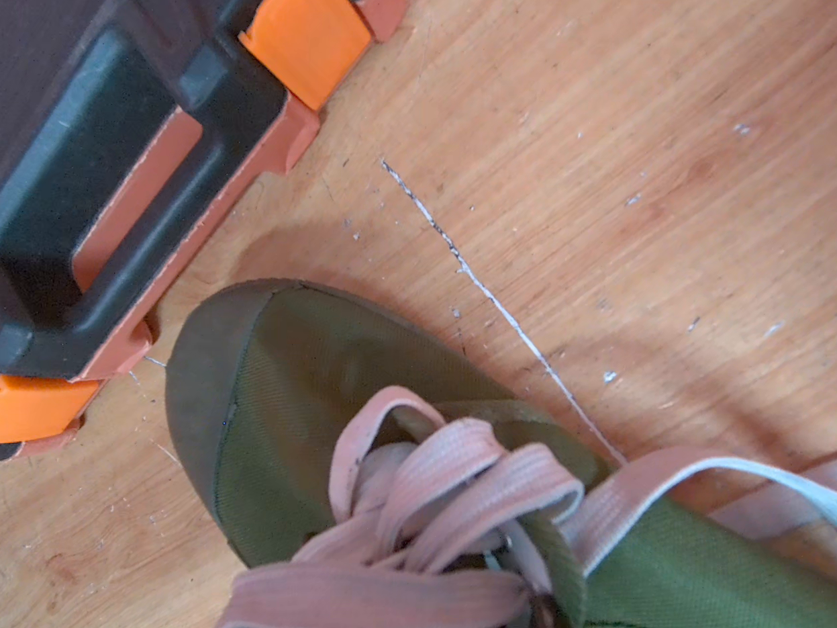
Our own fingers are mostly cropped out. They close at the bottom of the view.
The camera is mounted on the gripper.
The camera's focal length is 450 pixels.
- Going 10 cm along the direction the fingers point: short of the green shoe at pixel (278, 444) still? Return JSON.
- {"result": false}
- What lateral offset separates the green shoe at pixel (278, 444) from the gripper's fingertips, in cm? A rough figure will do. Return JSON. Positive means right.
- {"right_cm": -5}
